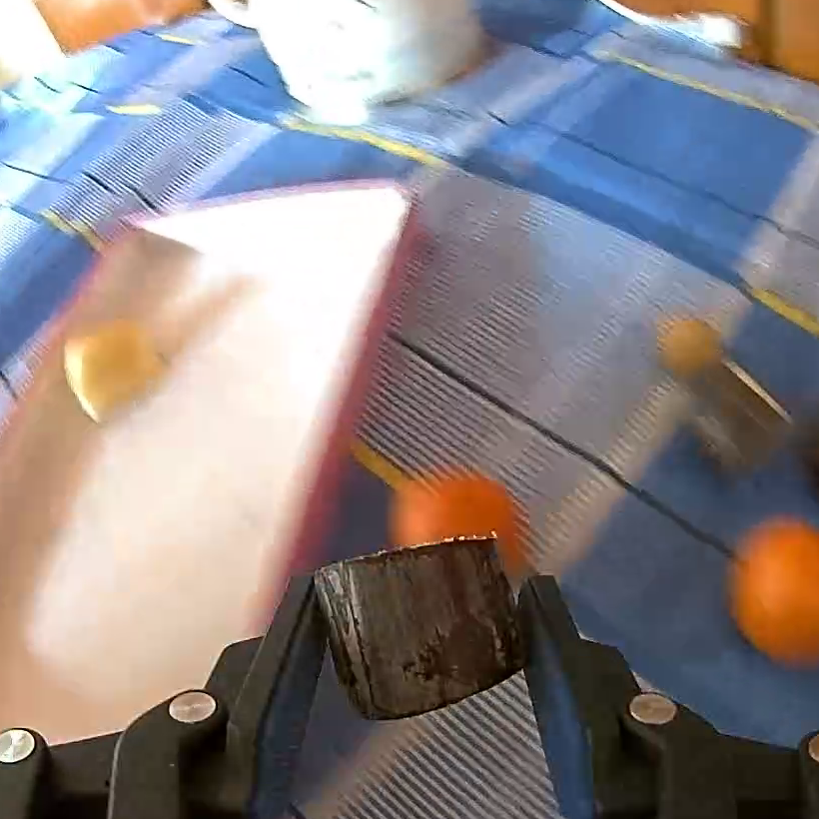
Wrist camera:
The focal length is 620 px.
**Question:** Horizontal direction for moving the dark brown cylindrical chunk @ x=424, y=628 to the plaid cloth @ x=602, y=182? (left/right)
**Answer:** right

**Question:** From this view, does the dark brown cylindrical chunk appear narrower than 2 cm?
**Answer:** no

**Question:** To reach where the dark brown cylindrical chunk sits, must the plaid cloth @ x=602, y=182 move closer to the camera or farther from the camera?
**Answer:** closer

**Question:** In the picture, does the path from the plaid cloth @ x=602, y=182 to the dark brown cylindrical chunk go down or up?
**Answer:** down

